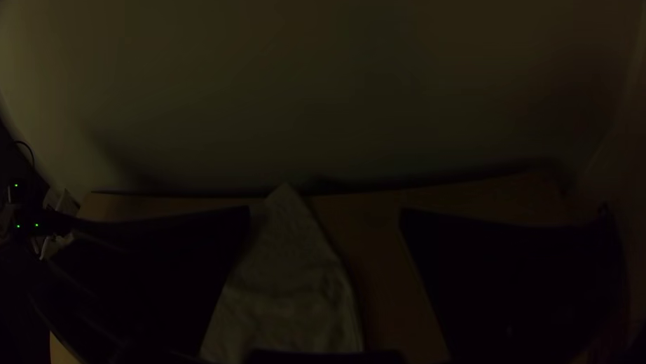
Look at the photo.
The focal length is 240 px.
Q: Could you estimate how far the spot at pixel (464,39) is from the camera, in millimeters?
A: 179 millimeters
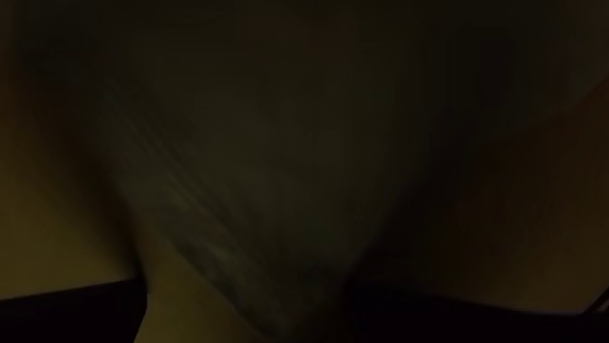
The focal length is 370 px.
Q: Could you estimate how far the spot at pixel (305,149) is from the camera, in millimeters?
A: 100 millimeters
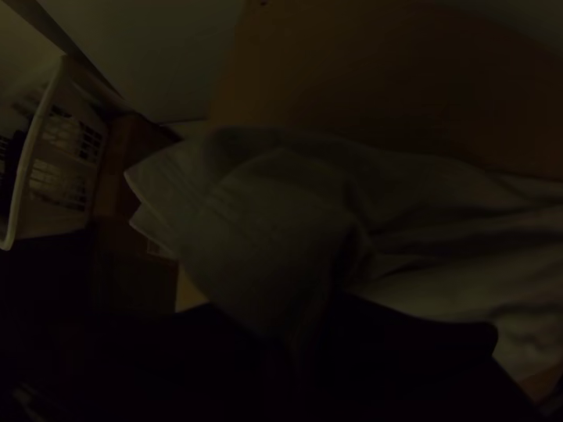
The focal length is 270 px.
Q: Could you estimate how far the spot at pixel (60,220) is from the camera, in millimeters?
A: 456 millimeters
